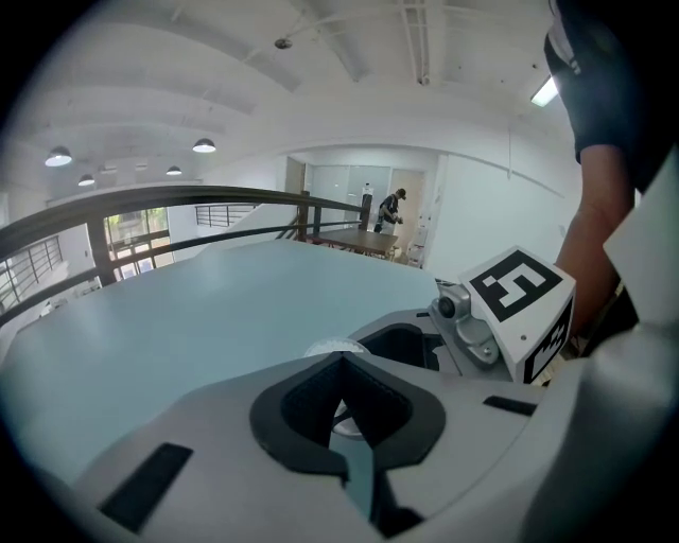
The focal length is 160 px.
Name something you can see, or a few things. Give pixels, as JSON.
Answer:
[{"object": "clear round plastic lid", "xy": [331, 347]}]

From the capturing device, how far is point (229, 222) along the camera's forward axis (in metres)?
4.280

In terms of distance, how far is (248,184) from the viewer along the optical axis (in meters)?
3.638

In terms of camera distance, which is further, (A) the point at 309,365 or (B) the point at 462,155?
(B) the point at 462,155

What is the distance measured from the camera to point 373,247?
107.3cm

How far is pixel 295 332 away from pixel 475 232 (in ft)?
9.795

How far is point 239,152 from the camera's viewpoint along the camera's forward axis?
316.8 centimetres

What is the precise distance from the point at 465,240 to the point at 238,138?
218.73 inches

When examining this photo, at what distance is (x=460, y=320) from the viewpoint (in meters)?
0.107

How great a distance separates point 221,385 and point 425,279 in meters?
0.632

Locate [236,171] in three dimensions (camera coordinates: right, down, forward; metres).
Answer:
(-2.884, -2.817, 3.563)

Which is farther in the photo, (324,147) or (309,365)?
(324,147)

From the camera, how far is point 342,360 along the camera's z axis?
0.319 feet

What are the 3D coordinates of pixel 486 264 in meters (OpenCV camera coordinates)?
(0.137, -0.007, 0.119)

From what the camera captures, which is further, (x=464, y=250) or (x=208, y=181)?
(x=208, y=181)

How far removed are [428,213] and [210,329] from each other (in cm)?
413.8

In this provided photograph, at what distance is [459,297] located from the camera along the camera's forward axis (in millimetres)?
108

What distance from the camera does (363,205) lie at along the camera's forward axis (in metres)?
2.616
